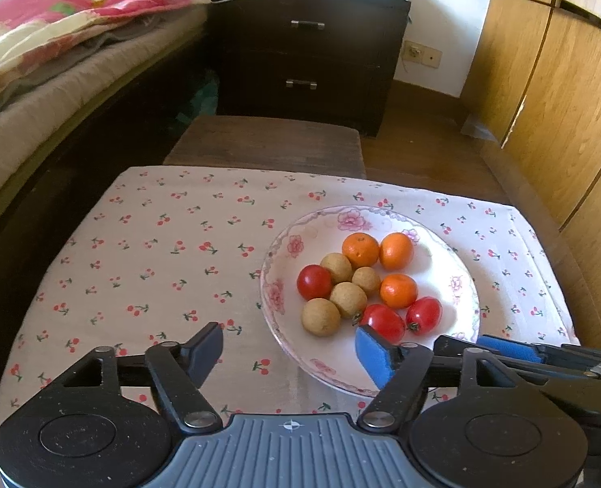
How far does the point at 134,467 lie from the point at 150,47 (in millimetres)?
595

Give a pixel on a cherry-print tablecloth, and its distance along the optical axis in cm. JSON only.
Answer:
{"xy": [162, 262], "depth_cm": 26.0}

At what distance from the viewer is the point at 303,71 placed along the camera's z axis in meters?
0.786

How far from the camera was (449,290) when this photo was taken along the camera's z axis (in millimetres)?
249

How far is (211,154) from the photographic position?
387 millimetres

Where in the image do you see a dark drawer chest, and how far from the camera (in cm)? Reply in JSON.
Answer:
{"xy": [308, 55], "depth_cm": 74.7}

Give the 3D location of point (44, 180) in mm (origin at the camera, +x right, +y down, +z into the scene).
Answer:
(-278, -75, 242)

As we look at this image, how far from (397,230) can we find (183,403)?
0.259 meters

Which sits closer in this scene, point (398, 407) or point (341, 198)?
point (398, 407)

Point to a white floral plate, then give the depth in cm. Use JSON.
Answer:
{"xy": [450, 270], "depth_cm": 25.5}

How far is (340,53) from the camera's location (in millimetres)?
738

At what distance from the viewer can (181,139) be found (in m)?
0.411

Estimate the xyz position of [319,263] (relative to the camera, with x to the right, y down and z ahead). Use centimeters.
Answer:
(1.7, 1.6, 26.6)

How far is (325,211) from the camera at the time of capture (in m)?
0.280

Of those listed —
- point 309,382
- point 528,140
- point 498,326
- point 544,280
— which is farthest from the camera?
point 528,140

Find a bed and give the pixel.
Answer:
(28, 92)

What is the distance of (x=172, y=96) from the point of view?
563 mm

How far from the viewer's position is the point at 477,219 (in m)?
0.344

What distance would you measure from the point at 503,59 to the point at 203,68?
3.302 feet

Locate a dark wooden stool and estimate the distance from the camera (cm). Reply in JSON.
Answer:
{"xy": [268, 146], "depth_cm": 41.0}

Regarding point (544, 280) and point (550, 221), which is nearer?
point (544, 280)

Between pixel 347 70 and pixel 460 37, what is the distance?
63.7 centimetres
